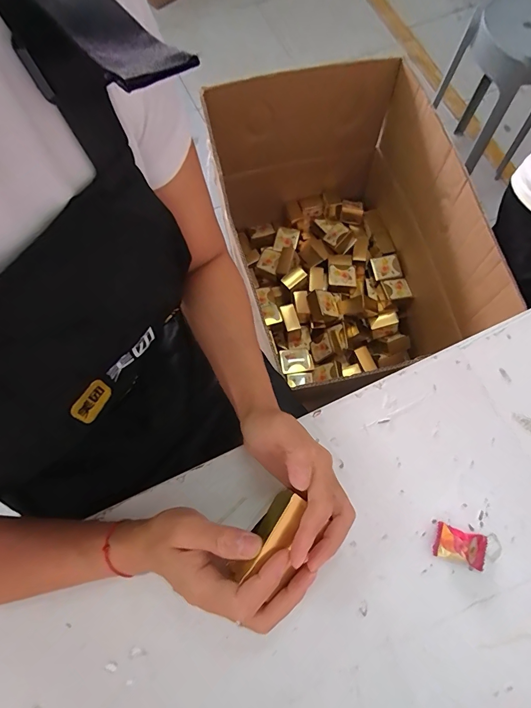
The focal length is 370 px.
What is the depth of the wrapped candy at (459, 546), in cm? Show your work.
Opposite edges: (435, 538), (485, 554)
Real span ≈ 4.9 cm
Span in the image = √((485 - 435)² + (554 - 538)²) = 52 px
Distance = focal length · real span / span in the image = 370 · 4.9 / 52 = 34.9 cm
